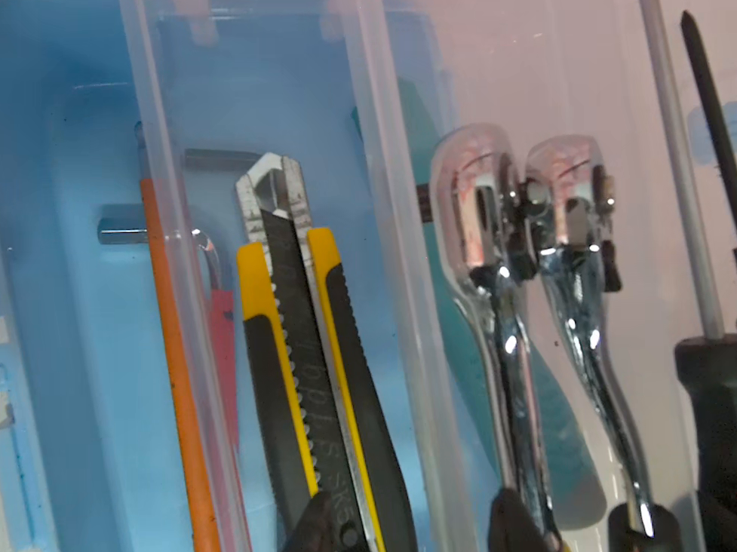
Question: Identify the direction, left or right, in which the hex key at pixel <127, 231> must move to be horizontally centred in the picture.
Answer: right

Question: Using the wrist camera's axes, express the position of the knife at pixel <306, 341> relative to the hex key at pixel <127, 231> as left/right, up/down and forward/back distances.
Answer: 9.5cm right; 2.7cm down; 9.1cm back

